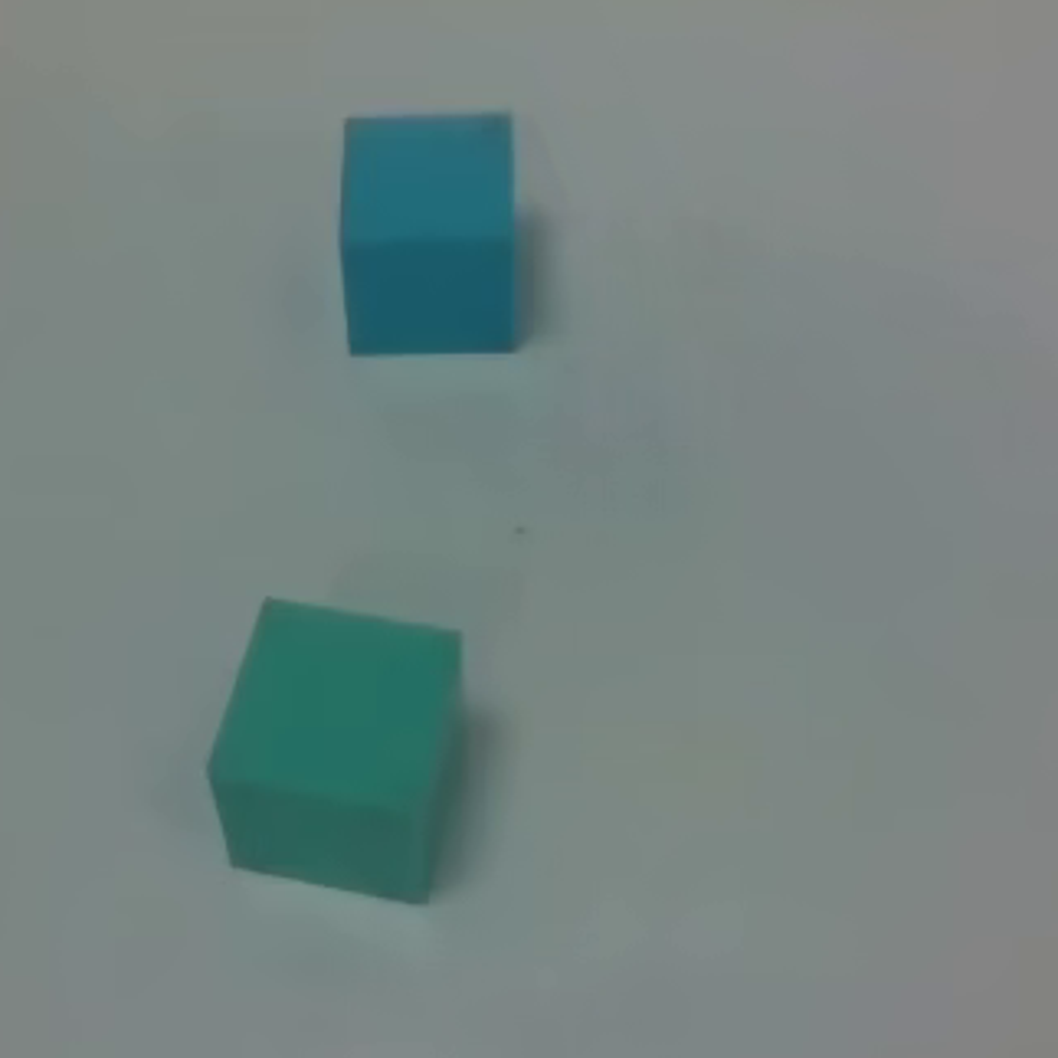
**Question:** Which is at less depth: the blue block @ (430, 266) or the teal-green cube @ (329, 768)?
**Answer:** teal-green cube

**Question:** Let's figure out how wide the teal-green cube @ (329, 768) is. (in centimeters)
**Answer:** 4.2

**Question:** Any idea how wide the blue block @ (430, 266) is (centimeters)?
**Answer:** 3.9

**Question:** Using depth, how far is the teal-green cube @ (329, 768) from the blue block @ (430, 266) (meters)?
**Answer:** 0.144

